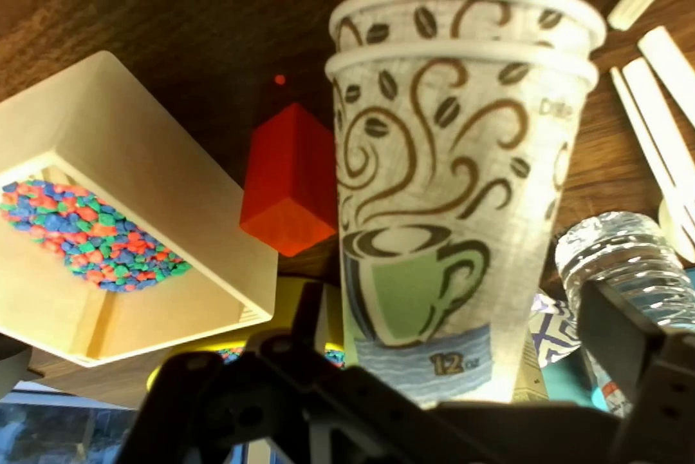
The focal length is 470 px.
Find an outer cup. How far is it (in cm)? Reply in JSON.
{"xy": [459, 108], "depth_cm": 11.0}
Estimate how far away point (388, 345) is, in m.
0.137
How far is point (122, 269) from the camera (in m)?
0.276
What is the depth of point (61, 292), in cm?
27.1
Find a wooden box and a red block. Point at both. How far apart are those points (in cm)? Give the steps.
Wooden box: pixel (82, 129), depth ≈ 16.3 cm
Red block: pixel (290, 189), depth ≈ 17.5 cm
Gap in the image plane ≈ 7.3 cm
Depth gap = 17.5 − 16.3 = 1.2 cm
Total distance = √(gap in the image plane² + depth gap²) = √(7.3² + 1.2²) = 7.4 cm
